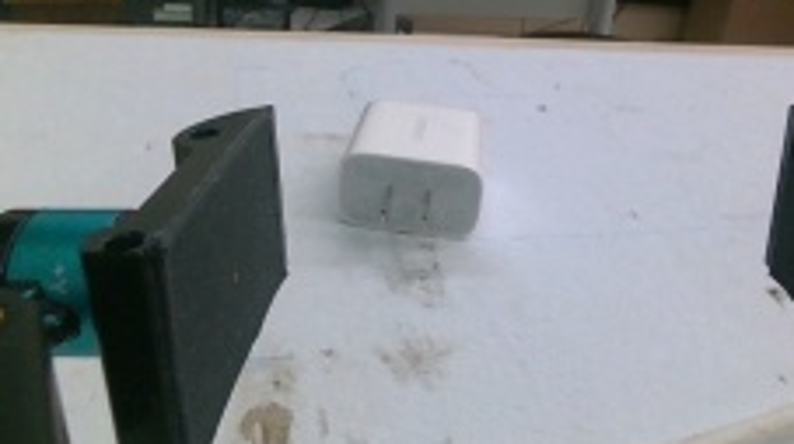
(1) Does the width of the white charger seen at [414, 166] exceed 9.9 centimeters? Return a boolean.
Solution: False
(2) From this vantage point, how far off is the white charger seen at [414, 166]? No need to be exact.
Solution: Depth: 10 inches.
